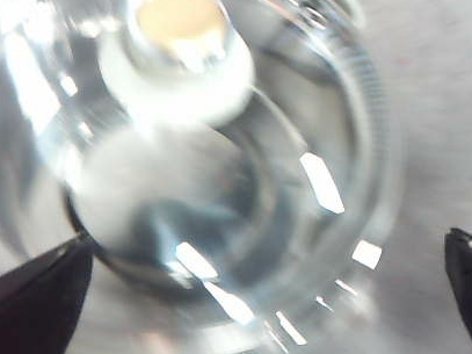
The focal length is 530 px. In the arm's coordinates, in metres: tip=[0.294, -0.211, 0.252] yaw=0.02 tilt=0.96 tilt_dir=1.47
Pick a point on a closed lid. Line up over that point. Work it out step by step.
Closed lid: pixel (273, 212)
Going straight down, the gripper lands at: (228, 351)
Offset right in the picture ≈ 0.036 m
Offset up in the picture ≈ 0.112 m
Picture right, in the arm's axes = (cos(yaw), sin(yaw)) = (cos(0.02), sin(0.02)) = (1.000, 0.020)
Picture up, in the arm's axes = (-sin(yaw), cos(yaw)) = (-0.020, 1.000)
Move = offset right × picture right + offset up × picture up = 0.036 × (1.000, 0.020) + 0.112 × (-0.020, 1.000) = (0.034, 0.113) m
Target = tip + move = (0.294, -0.211) + (0.034, 0.113) = (0.328, -0.098) m
Length of the move = √(0.034² + 0.113²) = 0.118 m
Lined up to begin with (within 0.02 m)? 0.118 ≥ 0.02, so no
